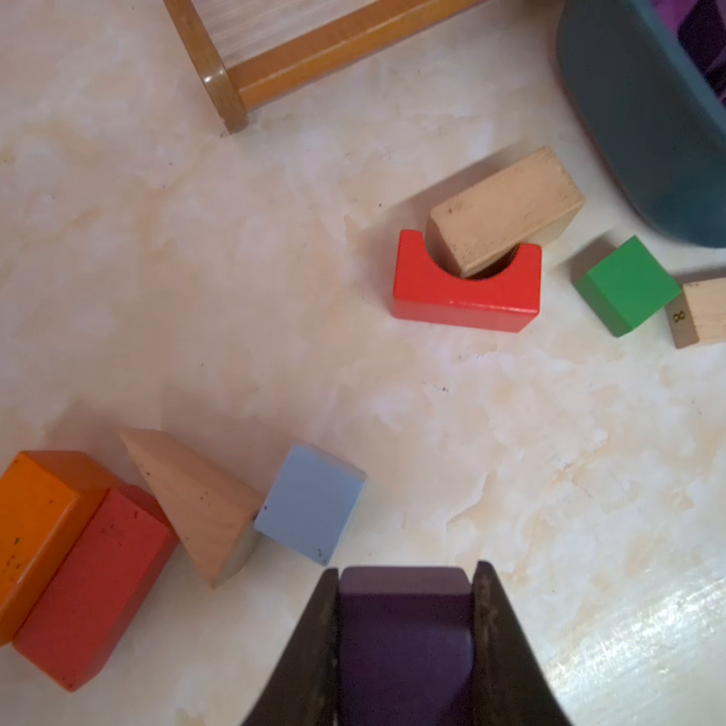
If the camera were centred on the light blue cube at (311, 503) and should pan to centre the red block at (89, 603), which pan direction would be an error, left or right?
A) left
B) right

B) right

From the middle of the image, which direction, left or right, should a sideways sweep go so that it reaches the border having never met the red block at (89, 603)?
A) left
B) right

B) right

